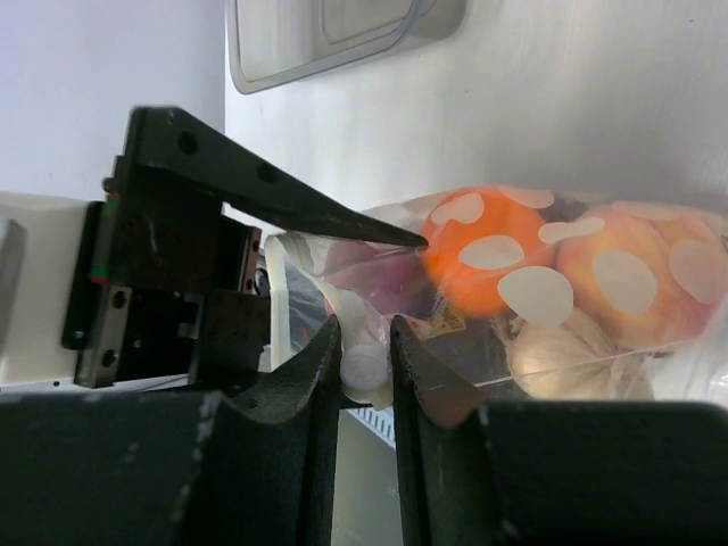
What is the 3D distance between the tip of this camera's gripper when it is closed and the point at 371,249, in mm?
65

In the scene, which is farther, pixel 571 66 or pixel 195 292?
pixel 571 66

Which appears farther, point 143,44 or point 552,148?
point 143,44

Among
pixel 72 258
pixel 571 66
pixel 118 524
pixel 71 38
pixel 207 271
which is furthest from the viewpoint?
pixel 71 38

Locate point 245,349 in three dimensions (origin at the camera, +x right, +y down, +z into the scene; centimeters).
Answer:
(-5.0, 3.8, 20.1)

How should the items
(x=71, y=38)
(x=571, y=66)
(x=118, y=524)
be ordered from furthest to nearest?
1. (x=71, y=38)
2. (x=571, y=66)
3. (x=118, y=524)

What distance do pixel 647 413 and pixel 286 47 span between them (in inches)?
23.18

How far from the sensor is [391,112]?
466 millimetres

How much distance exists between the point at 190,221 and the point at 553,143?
28.8 centimetres

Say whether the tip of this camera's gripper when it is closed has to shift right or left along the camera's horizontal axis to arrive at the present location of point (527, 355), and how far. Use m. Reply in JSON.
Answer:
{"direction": "right", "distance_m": 0.076}

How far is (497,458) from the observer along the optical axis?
3.1 centimetres

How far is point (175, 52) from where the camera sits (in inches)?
29.44

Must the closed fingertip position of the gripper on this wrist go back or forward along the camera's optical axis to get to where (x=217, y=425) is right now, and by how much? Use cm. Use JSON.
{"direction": "back", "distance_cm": 11.5}

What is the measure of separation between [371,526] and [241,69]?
59.9cm

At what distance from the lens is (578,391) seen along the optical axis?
0.193 m

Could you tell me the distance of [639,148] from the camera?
296mm

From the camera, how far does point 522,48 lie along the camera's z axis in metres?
0.351

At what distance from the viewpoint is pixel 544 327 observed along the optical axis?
190mm

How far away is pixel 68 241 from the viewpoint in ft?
0.479

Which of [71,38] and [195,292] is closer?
[195,292]

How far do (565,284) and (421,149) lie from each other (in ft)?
0.920

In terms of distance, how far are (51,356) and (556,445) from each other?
0.167m

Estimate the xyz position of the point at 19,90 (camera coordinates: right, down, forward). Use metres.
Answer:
(-0.470, -0.245, 0.631)

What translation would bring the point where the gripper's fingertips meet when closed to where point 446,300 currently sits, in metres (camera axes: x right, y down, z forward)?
(0.042, -0.001, 0.048)

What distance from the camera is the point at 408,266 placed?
20.7 centimetres

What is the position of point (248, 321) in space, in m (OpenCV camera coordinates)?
(-0.048, 0.025, 0.199)

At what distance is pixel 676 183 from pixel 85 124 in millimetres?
769
